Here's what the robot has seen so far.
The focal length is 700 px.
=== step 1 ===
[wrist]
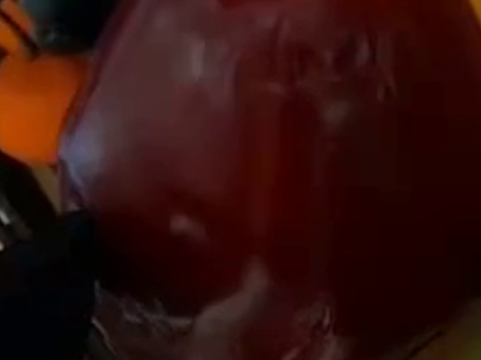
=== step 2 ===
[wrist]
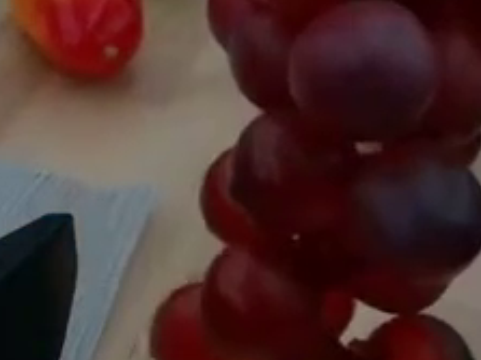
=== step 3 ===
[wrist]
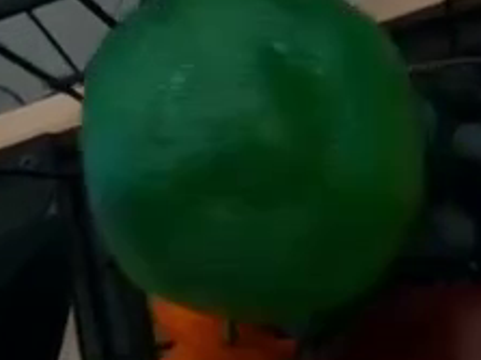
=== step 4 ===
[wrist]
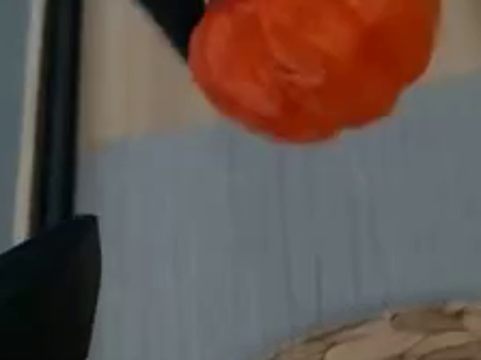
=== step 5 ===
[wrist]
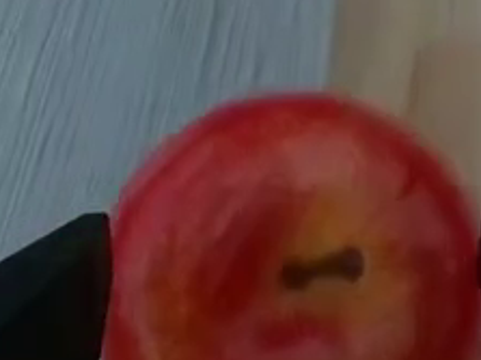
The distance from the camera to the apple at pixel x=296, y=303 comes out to 12.0cm.
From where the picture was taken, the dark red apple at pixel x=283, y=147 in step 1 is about 8.7cm away.
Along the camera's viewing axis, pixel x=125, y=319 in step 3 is 26.6cm out.
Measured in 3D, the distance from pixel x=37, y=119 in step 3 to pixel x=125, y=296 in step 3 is 8.4cm.
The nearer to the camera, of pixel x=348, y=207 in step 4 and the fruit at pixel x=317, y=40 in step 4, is the fruit at pixel x=317, y=40 in step 4.
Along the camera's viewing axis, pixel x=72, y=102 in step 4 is 44.0cm out.
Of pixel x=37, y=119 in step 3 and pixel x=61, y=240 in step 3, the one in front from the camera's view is pixel x=61, y=240 in step 3.
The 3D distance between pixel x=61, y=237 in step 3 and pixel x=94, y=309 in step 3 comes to 17.4cm.
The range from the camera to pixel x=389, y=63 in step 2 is 8.9cm.
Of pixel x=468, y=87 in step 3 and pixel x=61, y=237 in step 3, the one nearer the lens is pixel x=61, y=237 in step 3.
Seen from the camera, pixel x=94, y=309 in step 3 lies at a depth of 26.7cm.
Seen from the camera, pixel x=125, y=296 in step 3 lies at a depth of 26.9cm.
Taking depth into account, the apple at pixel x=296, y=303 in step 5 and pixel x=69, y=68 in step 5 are 14.4cm apart.
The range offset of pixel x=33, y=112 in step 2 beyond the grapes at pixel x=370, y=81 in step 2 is 26.8cm.
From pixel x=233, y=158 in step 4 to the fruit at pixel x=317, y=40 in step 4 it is 22.7cm.
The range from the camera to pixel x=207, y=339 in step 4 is 37.3cm.
